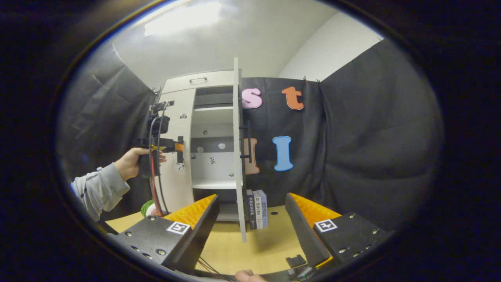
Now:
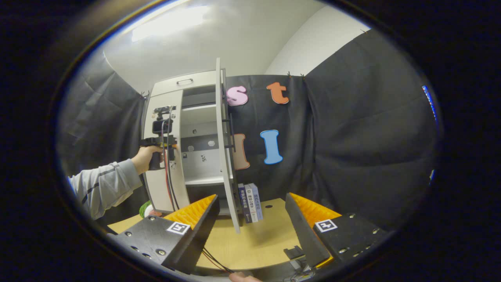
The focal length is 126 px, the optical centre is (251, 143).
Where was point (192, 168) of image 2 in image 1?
[200, 170]
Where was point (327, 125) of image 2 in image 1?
[340, 134]
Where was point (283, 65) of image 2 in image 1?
[299, 70]
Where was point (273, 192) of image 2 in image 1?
[279, 199]
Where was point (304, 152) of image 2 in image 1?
[314, 161]
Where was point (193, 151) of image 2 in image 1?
[203, 153]
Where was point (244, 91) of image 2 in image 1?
[258, 94]
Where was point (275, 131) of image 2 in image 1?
[288, 138]
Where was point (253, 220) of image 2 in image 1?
[257, 227]
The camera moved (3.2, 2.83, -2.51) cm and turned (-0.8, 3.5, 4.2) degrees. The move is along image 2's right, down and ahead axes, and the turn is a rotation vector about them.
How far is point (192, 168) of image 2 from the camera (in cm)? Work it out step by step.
Match in image 1: (200, 170)
Lens distortion: too large to triangulate
Depth by eye ≈ 87.0 cm
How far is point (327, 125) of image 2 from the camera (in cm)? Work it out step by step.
Match in image 1: (340, 134)
Lens distortion: too large to triangulate
Depth by eye ≈ 91.3 cm
